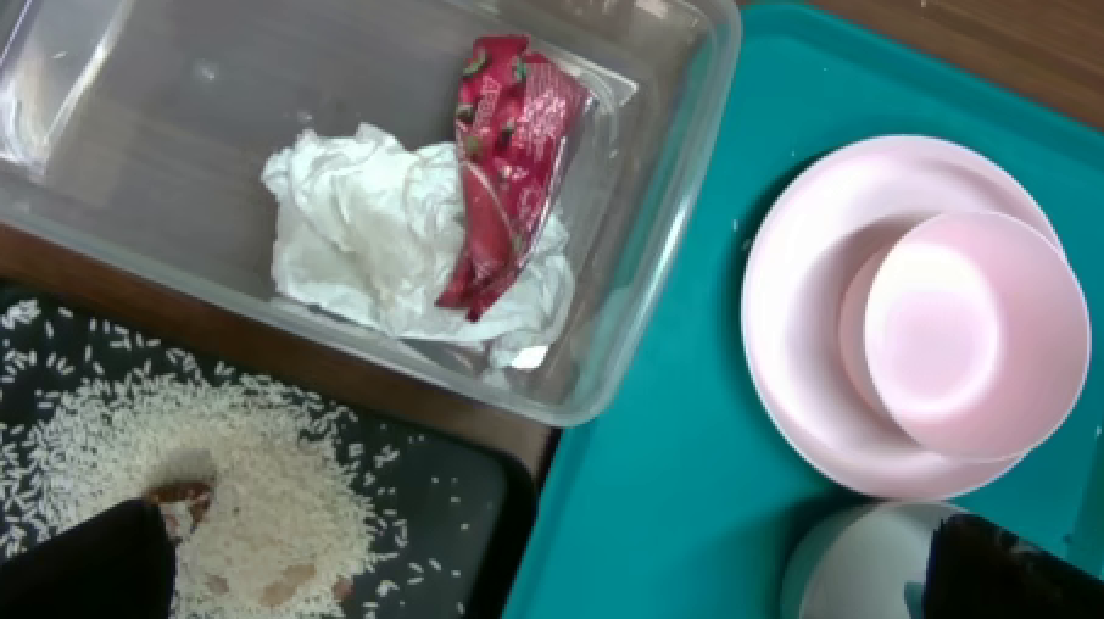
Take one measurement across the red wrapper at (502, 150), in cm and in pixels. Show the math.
Physical size ≈ 12.2 cm
Edges: (445, 306), (537, 55)
Size in the image = √((537 - 445)² + (306 - 55)²) = 267 px
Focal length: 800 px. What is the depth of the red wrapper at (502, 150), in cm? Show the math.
Distance = focal length × physical size / size in the image = 800 × 12.2 / 267 = 36.6 cm
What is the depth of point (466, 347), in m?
0.363
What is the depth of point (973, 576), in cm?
8.6
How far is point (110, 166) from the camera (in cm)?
36.7
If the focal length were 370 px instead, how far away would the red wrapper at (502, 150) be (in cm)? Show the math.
Distance = focal length × physical size / size in the image = 370 × 12.2 / 267 = 16.9 cm
